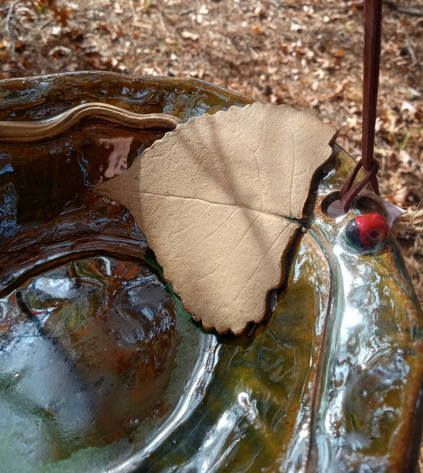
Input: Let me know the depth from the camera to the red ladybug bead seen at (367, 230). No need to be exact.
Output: It's about 189 millimetres away.
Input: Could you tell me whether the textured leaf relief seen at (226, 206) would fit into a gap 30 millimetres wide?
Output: No
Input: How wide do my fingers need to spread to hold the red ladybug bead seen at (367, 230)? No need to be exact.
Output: I'd estimate 10 millimetres.
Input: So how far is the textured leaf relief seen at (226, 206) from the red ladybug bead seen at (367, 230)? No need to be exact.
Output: approx 43 millimetres
